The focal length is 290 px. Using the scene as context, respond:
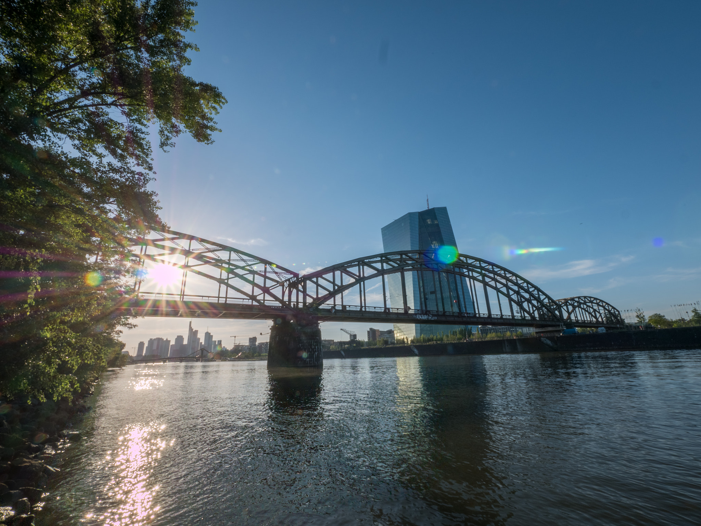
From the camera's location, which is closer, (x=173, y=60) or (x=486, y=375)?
(x=173, y=60)

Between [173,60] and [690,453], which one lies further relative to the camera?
[173,60]

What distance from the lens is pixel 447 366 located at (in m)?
48.5

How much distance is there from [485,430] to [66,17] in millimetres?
21312

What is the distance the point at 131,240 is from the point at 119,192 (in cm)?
247

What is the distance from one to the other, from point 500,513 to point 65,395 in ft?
49.3

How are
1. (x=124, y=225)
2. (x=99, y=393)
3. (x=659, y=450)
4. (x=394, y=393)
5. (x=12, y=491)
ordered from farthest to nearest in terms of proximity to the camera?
(x=99, y=393), (x=394, y=393), (x=124, y=225), (x=659, y=450), (x=12, y=491)

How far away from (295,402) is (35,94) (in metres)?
19.6

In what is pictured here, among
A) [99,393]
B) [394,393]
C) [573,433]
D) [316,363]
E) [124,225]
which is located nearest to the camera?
[573,433]

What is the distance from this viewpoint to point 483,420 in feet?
41.4

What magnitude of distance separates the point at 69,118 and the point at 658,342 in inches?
3287

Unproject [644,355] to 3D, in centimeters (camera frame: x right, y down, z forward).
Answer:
(4263, 1350, 4247)

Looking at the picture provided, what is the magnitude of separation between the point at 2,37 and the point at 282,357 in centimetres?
5516

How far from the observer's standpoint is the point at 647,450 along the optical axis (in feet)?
27.0

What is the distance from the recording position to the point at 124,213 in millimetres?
12969

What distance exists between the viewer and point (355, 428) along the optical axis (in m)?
12.3

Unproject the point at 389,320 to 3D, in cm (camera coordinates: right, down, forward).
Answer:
(889, 1311, 6688)

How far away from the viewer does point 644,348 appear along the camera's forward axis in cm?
5591

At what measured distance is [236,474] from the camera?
827 cm

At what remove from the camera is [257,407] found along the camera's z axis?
18.3 metres

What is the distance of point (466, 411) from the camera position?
14.5 m

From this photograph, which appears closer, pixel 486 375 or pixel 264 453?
pixel 264 453

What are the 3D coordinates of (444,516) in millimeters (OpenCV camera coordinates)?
(1802, 4842, 5586)
